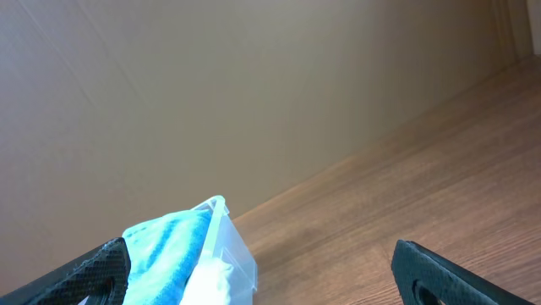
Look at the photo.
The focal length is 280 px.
> What forward advance puts the fingertips level with the blue cloth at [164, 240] in metres? Answer in JSON.
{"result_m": 0.24}
> How far do I shift left or right to line up with the blue cloth in metres? Answer in JSON. Count right as positive.
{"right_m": -0.16}
